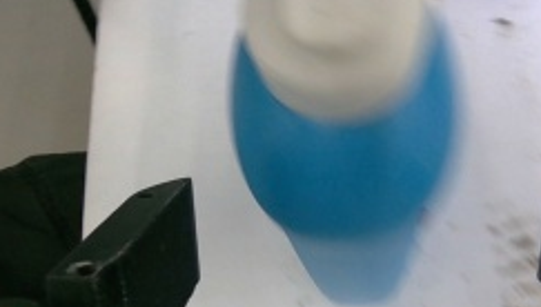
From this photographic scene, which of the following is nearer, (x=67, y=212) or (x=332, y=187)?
(x=332, y=187)

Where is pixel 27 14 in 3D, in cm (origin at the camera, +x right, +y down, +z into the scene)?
(-56.6, -32.6, 122.5)

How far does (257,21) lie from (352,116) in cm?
2.3

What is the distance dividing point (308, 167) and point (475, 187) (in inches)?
7.41

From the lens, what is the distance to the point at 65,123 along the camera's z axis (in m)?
1.093

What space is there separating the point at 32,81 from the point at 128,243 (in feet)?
3.931

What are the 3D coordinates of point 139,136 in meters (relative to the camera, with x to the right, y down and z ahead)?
(-0.077, -0.010, 0.301)

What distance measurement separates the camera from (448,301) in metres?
0.232

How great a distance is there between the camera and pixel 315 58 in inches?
2.96

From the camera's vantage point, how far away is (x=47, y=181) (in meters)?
0.421

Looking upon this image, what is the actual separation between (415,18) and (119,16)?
29.6cm

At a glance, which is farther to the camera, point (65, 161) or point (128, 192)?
point (65, 161)

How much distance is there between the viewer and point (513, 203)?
0.799ft

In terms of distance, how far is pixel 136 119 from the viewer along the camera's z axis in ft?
1.002

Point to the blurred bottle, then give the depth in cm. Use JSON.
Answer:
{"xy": [343, 125], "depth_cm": 8.7}

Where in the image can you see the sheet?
[530, 281]

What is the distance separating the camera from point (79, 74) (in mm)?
1136

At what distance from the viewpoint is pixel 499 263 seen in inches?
9.21

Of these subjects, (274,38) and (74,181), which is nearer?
(274,38)
